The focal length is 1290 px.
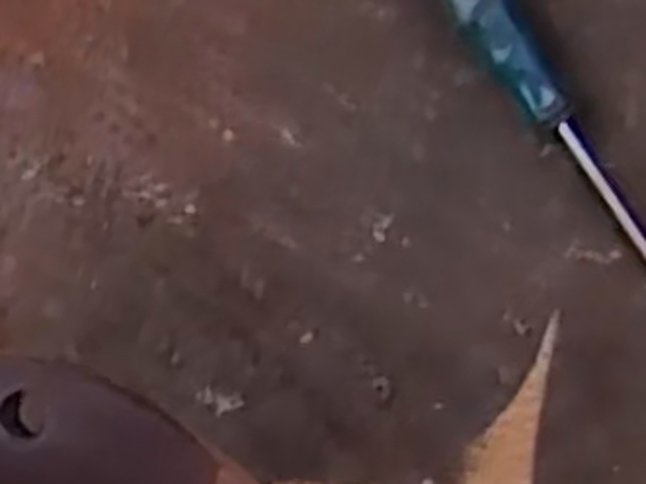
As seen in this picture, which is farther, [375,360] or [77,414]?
[375,360]

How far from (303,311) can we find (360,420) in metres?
0.06

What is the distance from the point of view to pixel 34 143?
65.6 cm

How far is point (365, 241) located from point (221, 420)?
114 millimetres

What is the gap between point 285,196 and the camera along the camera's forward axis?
0.63 meters

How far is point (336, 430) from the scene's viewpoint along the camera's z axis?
0.62m

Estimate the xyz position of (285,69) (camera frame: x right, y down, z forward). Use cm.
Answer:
(-1.8, -8.5, 63.3)

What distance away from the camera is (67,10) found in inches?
25.77

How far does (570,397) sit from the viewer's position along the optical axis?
0.60 meters

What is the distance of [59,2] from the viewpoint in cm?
65.5

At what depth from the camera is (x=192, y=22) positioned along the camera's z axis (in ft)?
2.10

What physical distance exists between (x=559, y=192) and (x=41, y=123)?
0.856 feet

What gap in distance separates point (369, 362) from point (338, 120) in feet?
0.39

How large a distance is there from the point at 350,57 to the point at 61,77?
0.15 meters

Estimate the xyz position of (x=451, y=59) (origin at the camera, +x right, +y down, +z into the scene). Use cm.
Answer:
(6.1, -8.7, 60.9)

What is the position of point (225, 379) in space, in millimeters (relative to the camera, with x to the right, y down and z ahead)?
(-48, 68, 636)

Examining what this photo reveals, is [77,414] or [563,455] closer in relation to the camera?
[77,414]

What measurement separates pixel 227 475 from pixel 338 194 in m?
0.19

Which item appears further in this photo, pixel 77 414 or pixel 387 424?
pixel 387 424

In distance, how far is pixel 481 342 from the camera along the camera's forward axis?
60.8 cm

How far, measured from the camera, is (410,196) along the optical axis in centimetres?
61.5
